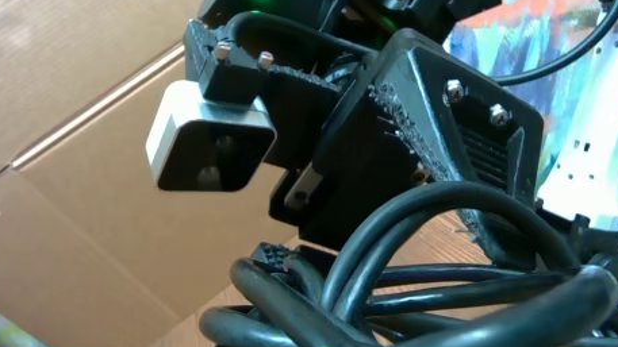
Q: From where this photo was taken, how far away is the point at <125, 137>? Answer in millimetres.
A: 795
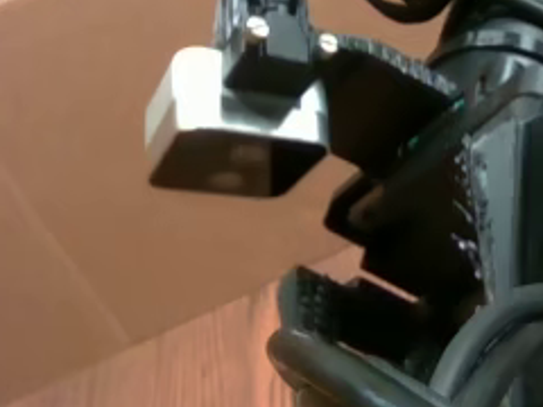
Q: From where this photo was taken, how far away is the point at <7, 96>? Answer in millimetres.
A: 841
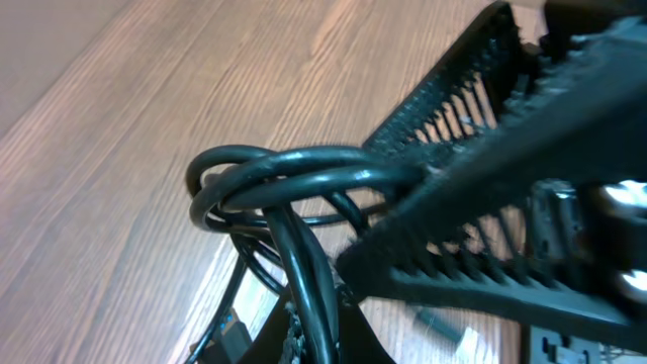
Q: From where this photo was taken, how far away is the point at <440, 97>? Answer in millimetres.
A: 128
